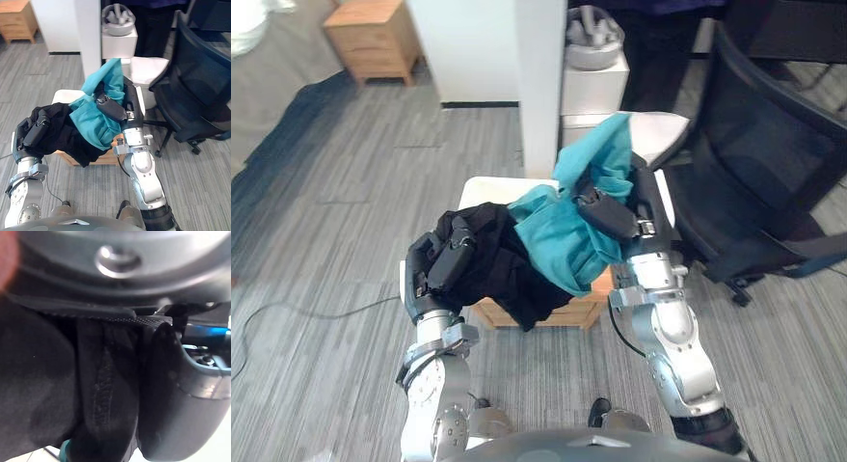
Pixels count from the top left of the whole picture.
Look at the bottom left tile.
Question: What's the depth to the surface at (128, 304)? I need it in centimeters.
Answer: 5.8 cm

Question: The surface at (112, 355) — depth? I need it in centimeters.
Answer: 6.9 cm

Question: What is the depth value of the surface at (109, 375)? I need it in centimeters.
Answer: 6.8 cm

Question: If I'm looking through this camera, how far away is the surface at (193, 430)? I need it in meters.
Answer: 0.061 m

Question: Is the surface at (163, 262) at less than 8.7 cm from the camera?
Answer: yes

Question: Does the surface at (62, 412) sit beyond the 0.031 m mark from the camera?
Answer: yes

